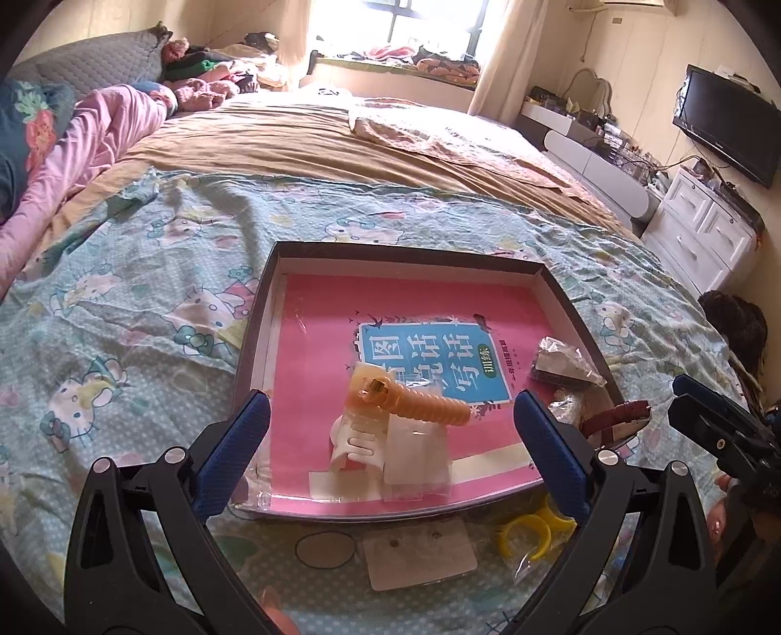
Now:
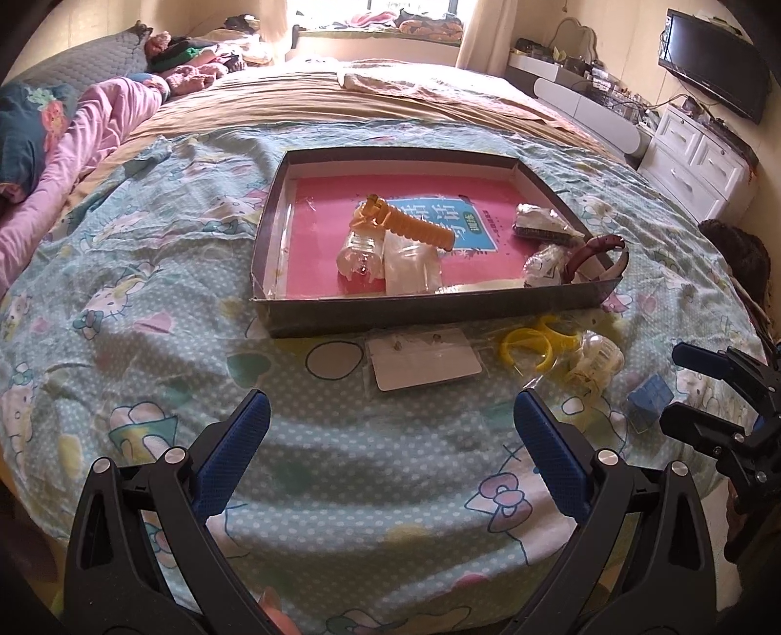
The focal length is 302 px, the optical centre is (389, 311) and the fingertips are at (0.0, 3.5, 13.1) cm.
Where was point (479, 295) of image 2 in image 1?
[484, 501]
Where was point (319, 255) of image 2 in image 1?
[309, 407]
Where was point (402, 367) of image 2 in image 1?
[397, 567]
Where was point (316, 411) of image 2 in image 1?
[308, 599]
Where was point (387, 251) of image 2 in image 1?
[389, 431]
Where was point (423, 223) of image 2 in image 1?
[435, 404]
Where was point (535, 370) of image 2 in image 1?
[531, 559]
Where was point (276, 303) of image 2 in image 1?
[263, 511]
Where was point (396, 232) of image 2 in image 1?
[403, 415]
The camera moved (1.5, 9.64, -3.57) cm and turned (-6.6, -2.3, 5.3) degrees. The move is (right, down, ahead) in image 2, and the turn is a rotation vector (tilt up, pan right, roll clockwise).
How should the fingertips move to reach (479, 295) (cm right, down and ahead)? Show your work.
Same point in image 1: (484, 501)
Lens distortion: too large to triangulate
Estimated depth ≈ 18.5 cm
Right of the camera ≈ 5.7 cm
Down from the camera ≈ -1.0 cm
Offset = (right, down, depth) − fingertips = (5.7, -1.0, 18.5) − (0.0, 3.5, 13.1) = (5.7, -4.5, 5.4) cm
Would the fingertips close on that exact spot? no
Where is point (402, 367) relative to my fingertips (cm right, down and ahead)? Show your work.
Same point in image 1: (397, 567)
Lens distortion: too large to triangulate
Estimated depth ≈ 17.9 cm
Right of the camera = (x − centre x) × depth / focal length = (402 − 389) × 17.9 / 302 = 0.8 cm
Down from the camera = (y − centre y) × depth / focal length = (367 − 311) × 17.9 / 302 = 3.3 cm
Offset = (right, down, depth) − fingertips = (0.8, 3.3, 17.9) − (0.0, 3.5, 13.1) = (0.8, -0.2, 4.8) cm
Would the fingertips close on that exact spot? no
